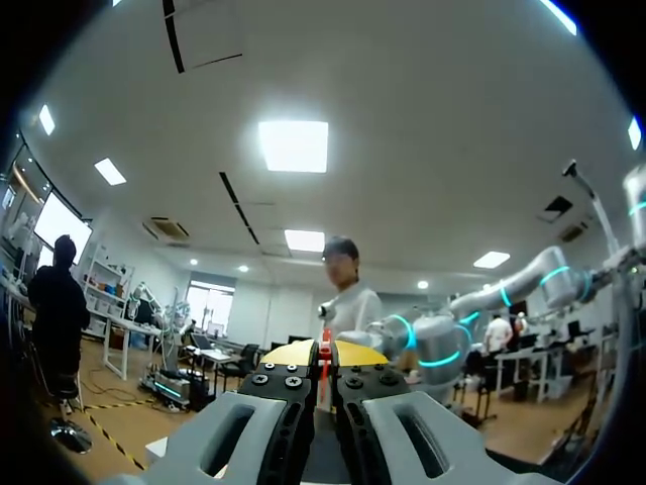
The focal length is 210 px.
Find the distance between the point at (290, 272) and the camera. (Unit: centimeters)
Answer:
about 444.9 centimeters
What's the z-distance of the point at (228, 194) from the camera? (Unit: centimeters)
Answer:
about 238.7 centimeters
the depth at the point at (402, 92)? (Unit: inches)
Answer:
about 46.8 inches
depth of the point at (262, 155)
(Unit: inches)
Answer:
about 72.9 inches
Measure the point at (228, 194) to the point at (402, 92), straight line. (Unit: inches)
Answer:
about 86.3 inches
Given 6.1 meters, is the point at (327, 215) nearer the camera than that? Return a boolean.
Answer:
true
